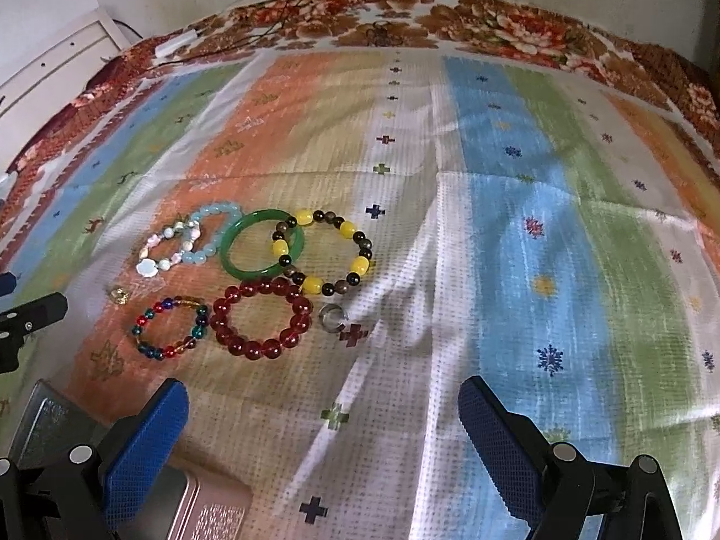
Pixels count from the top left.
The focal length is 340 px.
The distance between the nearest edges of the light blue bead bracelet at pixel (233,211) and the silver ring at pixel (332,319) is 4.4 inches.
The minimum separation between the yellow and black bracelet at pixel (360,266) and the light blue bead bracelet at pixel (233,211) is 2.1 inches.
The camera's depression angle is 53 degrees.
